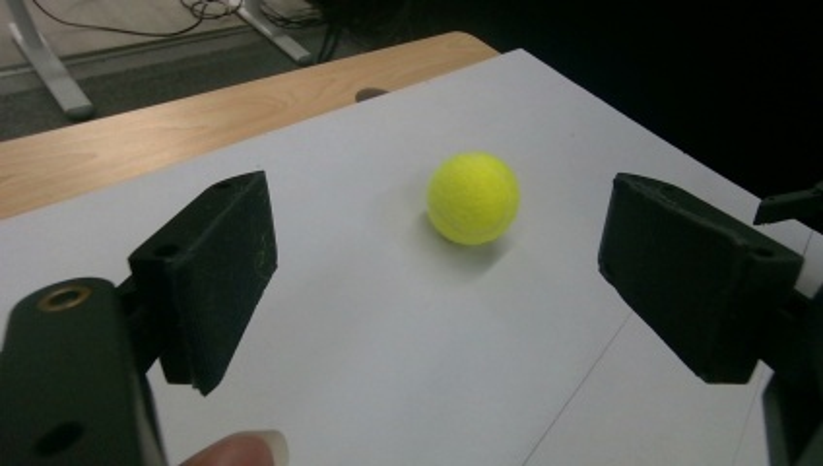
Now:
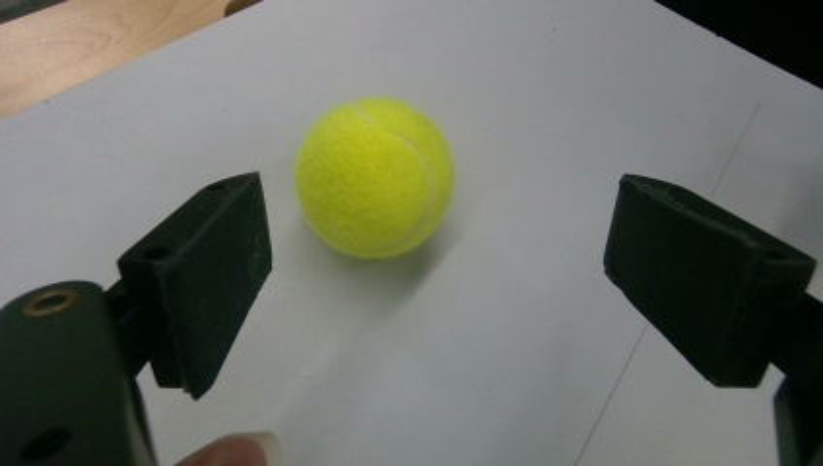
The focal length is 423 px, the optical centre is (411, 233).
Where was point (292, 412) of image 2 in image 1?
[419, 320]
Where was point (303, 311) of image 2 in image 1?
[422, 270]
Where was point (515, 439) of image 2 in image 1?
[549, 358]
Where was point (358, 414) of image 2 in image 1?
[457, 328]
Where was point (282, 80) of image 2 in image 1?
[401, 142]
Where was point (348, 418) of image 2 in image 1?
[451, 329]
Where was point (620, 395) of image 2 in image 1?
[614, 347]
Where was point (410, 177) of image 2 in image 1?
[501, 193]
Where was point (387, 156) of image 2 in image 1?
[490, 180]
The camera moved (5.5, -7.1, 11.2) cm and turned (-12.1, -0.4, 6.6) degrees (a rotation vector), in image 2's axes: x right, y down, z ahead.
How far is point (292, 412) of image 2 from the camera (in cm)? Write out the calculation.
Same point in image 1: (419, 320)
Lens distortion: small
Without the rotation = (419, 320) rotated by (12.1, 0.4, -6.6) degrees = (426, 228)
Shift in y = 228 - 412 = -184 px
Pixels from centre = 228 - 233 = -5 px
Depth = (focal length * move down - pixels from centre * move ahead) / shift = (423 * (-7.1) - (-5) * 11.2) / (-184) = (-3003.3 - (-56)) / (-184) = -2947.3 / (-184) = 16.0 cm
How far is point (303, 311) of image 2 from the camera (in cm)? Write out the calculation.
Same point in image 1: (422, 270)
Lens distortion: small
Without the rotation = (422, 270) rotated by (12.1, 0.4, -6.6) degrees = (424, 179)
Shift in y = 179 - 311 = -132 px
Pixels from centre = 179 - 233 = -54 px
Depth = (focal length * move down - pixels from centre * move ahead) / shift = (423 * (-7.1) - (-54) * 11.2) / (-132) = (-3003.3 - (-604.8)) / (-132) = -2398.5 / (-132) = 18.2 cm
